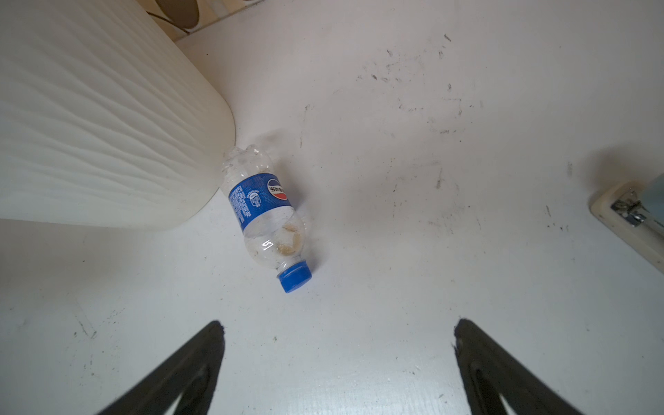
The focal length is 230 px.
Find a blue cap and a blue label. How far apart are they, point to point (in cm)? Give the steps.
Blue cap: pixel (296, 275), depth ~ 22.6 cm
Blue label: pixel (259, 195), depth ~ 23.3 cm
Difference in the image plane ~ 8.3 cm
Depth difference = 23.3 - 22.6 = 0.7 cm
Straight-line distance = sqrt(difference in the image plane**2 + depth difference**2) = sqrt(8.3**2 + 0.7**2) = 8.3 cm
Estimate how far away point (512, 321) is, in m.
0.204
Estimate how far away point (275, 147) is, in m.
0.314
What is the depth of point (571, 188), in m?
0.218
